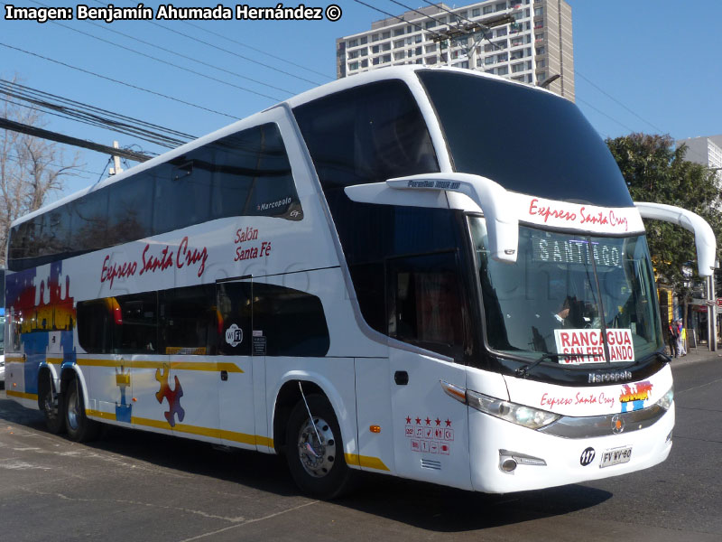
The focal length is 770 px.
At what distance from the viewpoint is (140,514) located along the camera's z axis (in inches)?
294

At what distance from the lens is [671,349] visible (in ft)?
119

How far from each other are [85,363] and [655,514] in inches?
375

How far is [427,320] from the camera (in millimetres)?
6766

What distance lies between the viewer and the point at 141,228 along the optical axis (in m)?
11.5

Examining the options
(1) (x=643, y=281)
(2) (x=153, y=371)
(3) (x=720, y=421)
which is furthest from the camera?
(3) (x=720, y=421)

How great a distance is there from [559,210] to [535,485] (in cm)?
240

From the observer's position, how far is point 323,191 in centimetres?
796

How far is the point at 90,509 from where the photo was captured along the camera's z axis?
25.5ft

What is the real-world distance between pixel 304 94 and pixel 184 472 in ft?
16.7

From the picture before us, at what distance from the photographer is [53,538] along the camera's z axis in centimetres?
666

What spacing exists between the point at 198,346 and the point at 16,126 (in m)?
6.67

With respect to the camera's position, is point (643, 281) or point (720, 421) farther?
point (720, 421)

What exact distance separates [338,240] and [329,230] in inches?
7.5

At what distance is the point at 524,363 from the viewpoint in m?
6.31

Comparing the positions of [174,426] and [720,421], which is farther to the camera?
[720,421]

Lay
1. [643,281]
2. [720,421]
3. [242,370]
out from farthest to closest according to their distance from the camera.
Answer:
1. [720,421]
2. [242,370]
3. [643,281]

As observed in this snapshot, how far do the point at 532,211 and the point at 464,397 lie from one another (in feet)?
5.65

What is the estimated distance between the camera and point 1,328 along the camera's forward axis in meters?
25.4

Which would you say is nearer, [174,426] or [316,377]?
[316,377]

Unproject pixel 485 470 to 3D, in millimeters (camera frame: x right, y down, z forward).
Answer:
(995, 1596, 6172)

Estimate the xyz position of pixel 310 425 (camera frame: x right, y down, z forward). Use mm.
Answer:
(-521, 1601, 8008)

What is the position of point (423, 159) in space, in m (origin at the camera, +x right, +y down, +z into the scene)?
(0.56, -1.00, 6.90)
